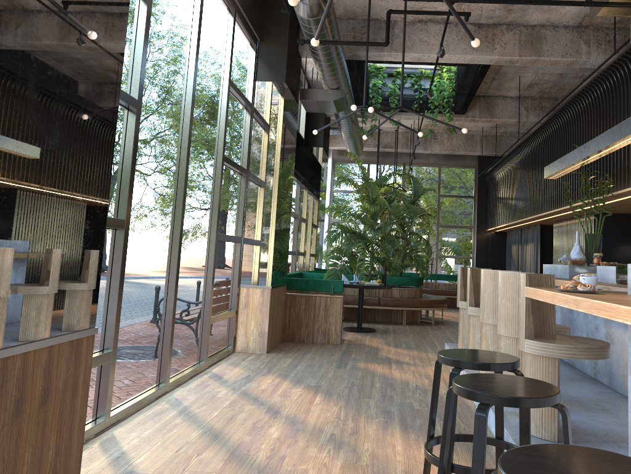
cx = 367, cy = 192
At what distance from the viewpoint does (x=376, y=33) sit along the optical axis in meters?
7.58

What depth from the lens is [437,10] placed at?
23.6 feet

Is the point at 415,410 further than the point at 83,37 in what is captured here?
Yes

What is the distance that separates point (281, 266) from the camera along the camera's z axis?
7069 millimetres

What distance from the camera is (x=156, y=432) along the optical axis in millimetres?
3486

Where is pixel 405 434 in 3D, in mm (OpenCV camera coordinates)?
(259, 1623, 3681)

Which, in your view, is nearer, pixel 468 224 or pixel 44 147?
pixel 44 147

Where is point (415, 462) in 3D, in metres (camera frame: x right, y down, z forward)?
(0.28, 1.57, 3.18)

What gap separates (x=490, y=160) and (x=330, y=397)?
11.0m

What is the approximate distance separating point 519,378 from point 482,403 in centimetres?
36

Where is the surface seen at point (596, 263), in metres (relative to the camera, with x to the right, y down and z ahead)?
(2.38, 0.73, 5.69)

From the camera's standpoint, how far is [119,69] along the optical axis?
8.84ft

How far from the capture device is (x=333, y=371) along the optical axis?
18.3ft

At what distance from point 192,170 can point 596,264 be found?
412 cm

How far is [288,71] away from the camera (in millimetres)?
6927

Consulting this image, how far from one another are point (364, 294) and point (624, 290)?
273 inches

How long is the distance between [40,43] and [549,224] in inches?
408

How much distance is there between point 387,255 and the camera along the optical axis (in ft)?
35.6

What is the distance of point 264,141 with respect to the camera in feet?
22.0

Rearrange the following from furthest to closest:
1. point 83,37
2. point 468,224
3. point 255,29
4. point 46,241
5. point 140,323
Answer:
point 468,224
point 255,29
point 140,323
point 83,37
point 46,241

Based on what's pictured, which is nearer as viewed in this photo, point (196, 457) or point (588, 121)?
point (196, 457)

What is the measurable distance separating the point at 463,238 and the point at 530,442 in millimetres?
12485

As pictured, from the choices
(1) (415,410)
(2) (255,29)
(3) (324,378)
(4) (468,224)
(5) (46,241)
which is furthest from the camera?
(4) (468,224)
